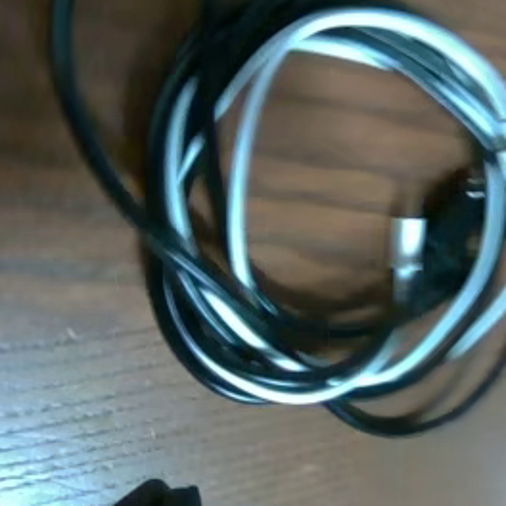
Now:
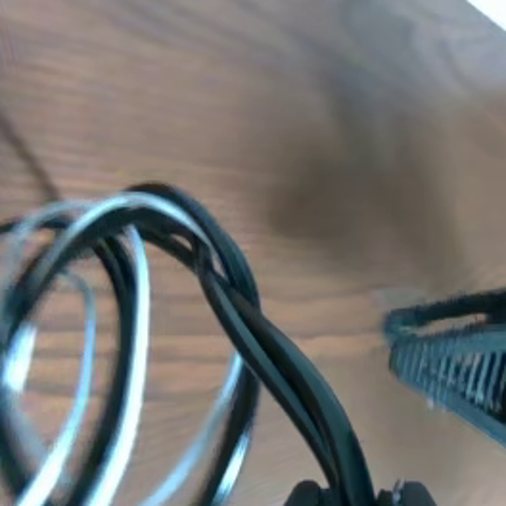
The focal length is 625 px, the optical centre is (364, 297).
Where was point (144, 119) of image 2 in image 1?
out of view
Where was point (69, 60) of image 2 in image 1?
out of view
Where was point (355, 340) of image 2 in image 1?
out of view
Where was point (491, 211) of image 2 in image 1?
out of view
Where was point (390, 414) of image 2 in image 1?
out of view
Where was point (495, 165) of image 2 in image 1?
out of view
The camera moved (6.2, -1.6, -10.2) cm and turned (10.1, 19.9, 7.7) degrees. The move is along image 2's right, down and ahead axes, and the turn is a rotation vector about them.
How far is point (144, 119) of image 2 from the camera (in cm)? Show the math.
Match in image 1: out of view, so can't triangulate
Estimated depth: about 32.0 cm
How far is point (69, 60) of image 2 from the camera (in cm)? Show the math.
Match in image 1: out of view, so can't triangulate
Estimated depth: about 28.8 cm
